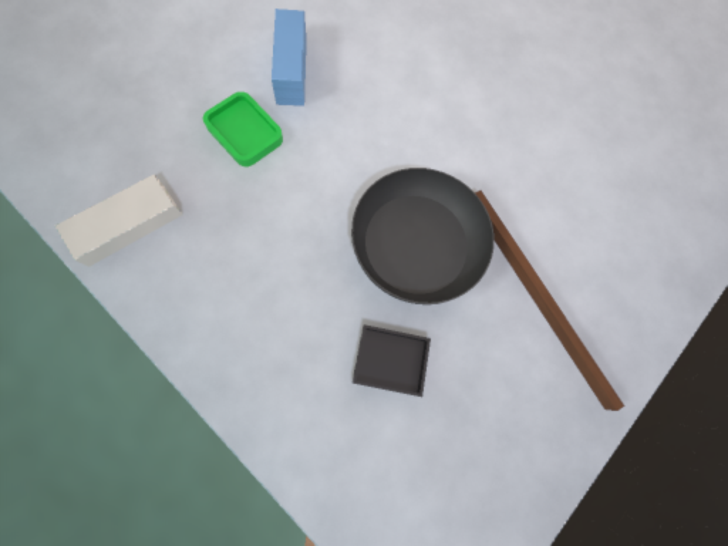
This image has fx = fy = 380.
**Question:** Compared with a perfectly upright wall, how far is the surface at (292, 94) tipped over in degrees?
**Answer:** 0

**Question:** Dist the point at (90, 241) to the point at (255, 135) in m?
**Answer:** 0.198

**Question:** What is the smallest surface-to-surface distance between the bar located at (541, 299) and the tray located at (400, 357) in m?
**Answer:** 0.125

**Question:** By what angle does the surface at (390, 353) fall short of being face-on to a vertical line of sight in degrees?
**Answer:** 0

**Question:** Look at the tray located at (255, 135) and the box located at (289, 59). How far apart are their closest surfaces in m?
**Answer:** 0.020

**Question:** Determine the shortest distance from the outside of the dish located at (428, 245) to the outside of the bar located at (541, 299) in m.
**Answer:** 0.015

